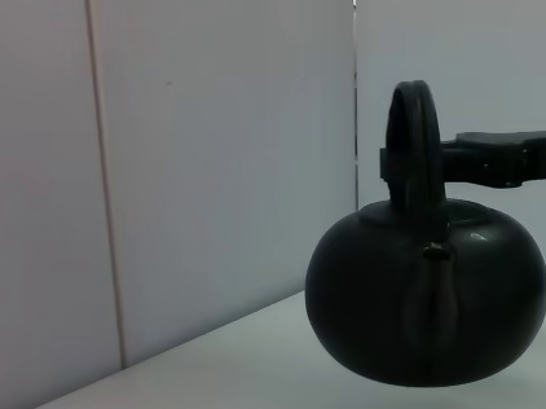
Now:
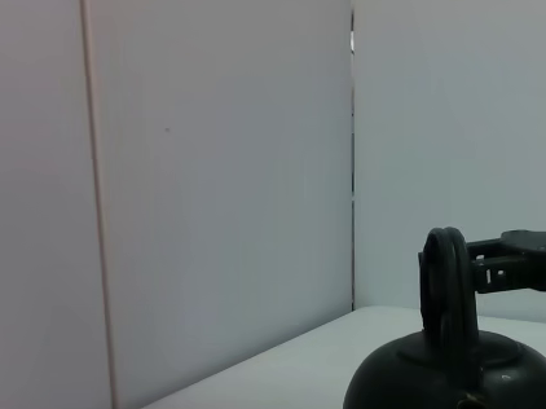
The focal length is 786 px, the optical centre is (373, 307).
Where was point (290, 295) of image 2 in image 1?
[294, 250]
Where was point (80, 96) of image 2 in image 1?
[81, 47]
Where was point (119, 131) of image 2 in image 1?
[121, 82]
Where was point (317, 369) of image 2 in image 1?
hidden
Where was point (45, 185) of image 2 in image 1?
[49, 136]
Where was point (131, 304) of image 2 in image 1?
[136, 256]
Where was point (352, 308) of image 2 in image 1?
hidden
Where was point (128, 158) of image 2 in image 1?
[130, 110]
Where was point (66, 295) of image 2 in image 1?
[72, 246]
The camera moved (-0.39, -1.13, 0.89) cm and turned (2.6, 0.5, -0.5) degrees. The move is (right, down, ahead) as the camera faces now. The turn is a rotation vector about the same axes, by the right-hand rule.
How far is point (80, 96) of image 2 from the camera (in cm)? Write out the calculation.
Match in image 1: (81, 47)
Lens distortion: small
Corrected for the turn = (81, 47) rotated by (-2.6, -0.5, 0.5) degrees = (79, 83)
Parallax in y = 83 - 96 = -13 px
Pixels from centre = 83 - 307 = -224 px
Depth = (focal length · move down - pixels from centre · move ahead) / parallax = (786 · (-1.13) - (-224) · 0.89) / (-13) = (-888.18 - (-199.36)) / (-13) = -688.82 / (-13) = 53.0 cm
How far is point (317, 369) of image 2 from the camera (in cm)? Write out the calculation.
Match in image 1: hidden, so can't triangulate
Estimated depth ≈ 70.6 cm
